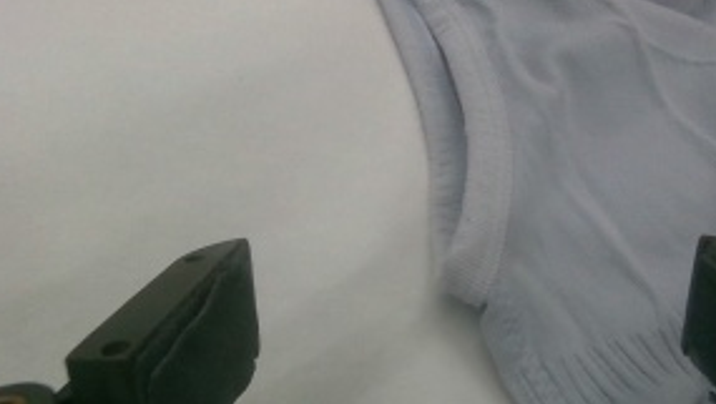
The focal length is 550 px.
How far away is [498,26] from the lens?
0.719 feet

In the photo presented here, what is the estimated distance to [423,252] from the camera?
16.5cm

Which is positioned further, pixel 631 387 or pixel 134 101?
pixel 134 101

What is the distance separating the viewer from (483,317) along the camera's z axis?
153 mm

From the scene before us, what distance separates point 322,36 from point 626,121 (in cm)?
11.9

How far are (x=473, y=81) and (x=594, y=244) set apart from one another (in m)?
0.074

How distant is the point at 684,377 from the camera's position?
152 millimetres

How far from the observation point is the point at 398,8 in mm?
217

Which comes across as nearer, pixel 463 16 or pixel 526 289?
pixel 526 289

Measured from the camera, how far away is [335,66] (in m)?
0.198

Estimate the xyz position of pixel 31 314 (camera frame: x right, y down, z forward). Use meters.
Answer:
(-0.081, 0.028, 0.143)

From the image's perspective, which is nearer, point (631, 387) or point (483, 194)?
point (631, 387)

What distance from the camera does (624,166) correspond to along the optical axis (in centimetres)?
19.2

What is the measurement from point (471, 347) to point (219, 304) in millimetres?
88

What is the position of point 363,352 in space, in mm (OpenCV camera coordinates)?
(2, 41, 147)

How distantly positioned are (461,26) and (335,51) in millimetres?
53

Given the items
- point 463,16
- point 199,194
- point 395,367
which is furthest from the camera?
point 463,16

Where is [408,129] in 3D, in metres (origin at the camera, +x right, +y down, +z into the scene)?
(0.018, -0.025, 0.188)

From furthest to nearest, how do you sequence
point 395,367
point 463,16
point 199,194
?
point 463,16 > point 199,194 > point 395,367

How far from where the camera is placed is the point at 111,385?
0.064 metres

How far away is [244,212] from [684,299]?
142 mm

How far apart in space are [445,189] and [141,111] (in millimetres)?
98

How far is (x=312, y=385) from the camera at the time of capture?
141mm
